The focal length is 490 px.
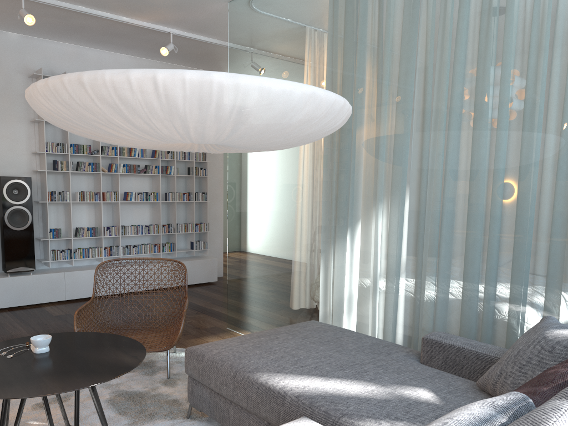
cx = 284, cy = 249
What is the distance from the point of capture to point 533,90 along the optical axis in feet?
7.47

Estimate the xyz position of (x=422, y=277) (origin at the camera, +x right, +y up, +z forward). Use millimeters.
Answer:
(795, -156, 2807)

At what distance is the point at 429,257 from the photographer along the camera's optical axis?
9.08ft

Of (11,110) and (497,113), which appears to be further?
(11,110)

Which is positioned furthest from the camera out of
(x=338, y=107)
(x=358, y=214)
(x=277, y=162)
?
(x=277, y=162)

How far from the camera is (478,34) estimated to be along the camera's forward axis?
8.08 feet

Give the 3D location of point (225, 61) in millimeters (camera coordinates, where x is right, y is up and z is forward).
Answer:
(-714, 2300, 5982)

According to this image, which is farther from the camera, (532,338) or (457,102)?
(457,102)

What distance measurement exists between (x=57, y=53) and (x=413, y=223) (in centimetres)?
449

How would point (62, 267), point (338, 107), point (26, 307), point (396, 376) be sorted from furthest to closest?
1. point (62, 267)
2. point (26, 307)
3. point (396, 376)
4. point (338, 107)

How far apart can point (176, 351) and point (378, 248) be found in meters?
1.75

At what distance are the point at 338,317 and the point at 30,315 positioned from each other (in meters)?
3.14

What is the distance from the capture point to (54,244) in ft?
18.0

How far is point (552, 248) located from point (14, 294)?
4.81 metres

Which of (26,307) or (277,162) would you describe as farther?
(26,307)

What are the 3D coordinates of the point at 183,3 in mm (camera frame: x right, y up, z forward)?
(-839, 2070, 4113)

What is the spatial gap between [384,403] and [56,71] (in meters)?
5.12

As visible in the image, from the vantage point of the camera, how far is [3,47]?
4972 mm

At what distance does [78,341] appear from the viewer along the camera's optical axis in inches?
97.4

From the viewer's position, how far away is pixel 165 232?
6104 mm

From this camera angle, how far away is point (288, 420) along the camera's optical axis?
6.52 feet

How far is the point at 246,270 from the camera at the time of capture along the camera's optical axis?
4140 mm

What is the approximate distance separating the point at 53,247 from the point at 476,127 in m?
4.68
